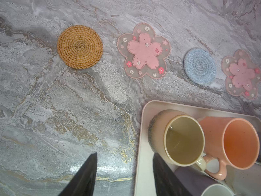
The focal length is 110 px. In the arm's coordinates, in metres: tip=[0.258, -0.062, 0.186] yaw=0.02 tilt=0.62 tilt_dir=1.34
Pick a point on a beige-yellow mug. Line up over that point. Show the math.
Beige-yellow mug: pixel (183, 141)
Going straight down, the gripper lands at: (111, 128)
Gap right in the picture ≈ 0.156 m
Gap up in the picture ≈ -0.023 m
Picture right, in the arm's axes = (cos(yaw), sin(yaw)) = (cos(0.02), sin(0.02)) = (1.000, 0.020)
Picture up, in the arm's axes = (-sin(yaw), cos(yaw)) = (-0.020, 1.000)
Move = gap right × picture right + gap up × picture up = 0.156 × (1.000, 0.020) + (-0.023) × (-0.020, 1.000) = (0.156, -0.020) m
Target = tip + move = (0.258, -0.062) + (0.156, -0.020) = (0.414, -0.082) m
Length of the move = √(0.156² + (-0.020)²) = 0.157 m
Already lined up (within 0.02 m)? 0.157 ≥ 0.02, so no
